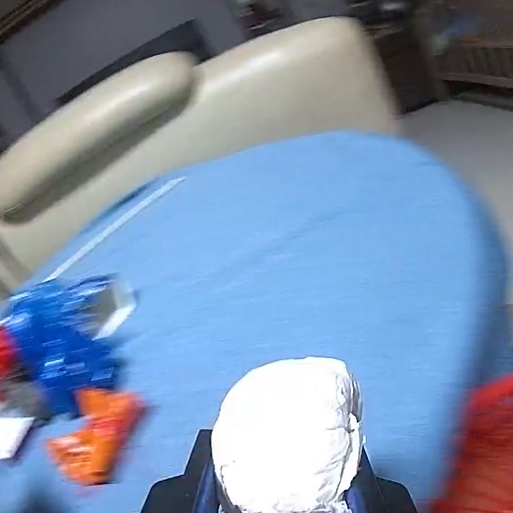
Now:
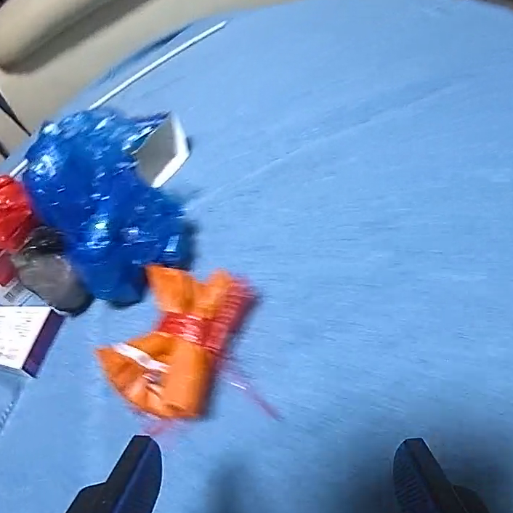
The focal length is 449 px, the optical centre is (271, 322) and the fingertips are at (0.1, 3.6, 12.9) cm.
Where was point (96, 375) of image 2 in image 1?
[50, 459]
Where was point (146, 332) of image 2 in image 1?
[77, 430]
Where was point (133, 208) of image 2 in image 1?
[79, 350]
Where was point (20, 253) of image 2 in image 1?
[5, 380]
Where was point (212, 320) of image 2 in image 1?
[119, 422]
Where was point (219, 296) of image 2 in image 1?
[125, 406]
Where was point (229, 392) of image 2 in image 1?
[129, 466]
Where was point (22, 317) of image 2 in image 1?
[9, 425]
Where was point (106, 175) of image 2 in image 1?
[59, 328]
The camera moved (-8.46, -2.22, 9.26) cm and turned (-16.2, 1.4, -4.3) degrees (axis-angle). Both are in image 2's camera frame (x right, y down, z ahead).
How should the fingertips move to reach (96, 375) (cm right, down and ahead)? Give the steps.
Same point in image 1: (50, 459)
Lens distortion: too large to triangulate
Depth by eye ≈ 22.8 cm
Right of the camera ≈ -9.5 cm
Down from the camera ≈ 2.8 cm
From the fingertips = (right, down, depth) − fingertips = (-9.5, 2.8, 22.8) − (0.1, 3.6, 12.9) = (-9.6, -0.8, 9.9) cm
If I closed now, would that point be between the fingertips? no
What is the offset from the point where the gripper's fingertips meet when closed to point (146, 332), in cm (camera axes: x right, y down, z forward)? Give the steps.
Same point in image 1: (77, 430)
Lens distortion: too large to triangulate
Depth by eye ≈ 23.2 cm
Right of the camera ≈ -6.7 cm
Down from the camera ≈ 0.5 cm
From the fingertips = (right, down, depth) − fingertips = (-6.7, 0.5, 23.2) − (0.1, 3.6, 12.9) = (-6.8, -3.1, 10.3) cm
If I closed now, would that point be between the fingertips? no
